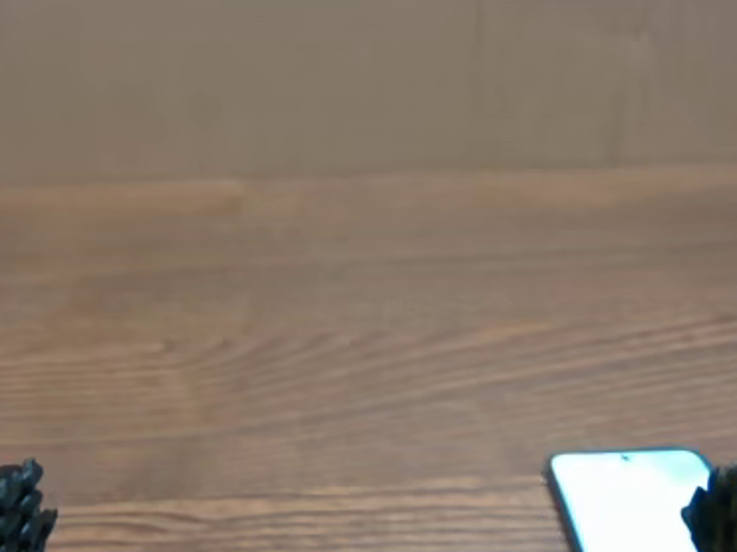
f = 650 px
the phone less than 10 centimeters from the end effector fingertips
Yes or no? No.
